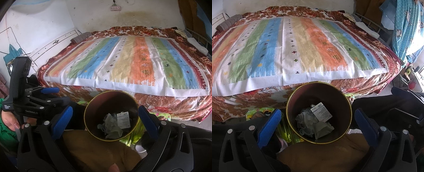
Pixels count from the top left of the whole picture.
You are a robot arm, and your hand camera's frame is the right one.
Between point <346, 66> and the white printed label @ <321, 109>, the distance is 9.7 inches.
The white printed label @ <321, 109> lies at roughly 18.0 inches from the camera.
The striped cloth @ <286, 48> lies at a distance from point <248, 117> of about 19.0 inches.
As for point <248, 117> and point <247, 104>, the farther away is point <248, 117>.
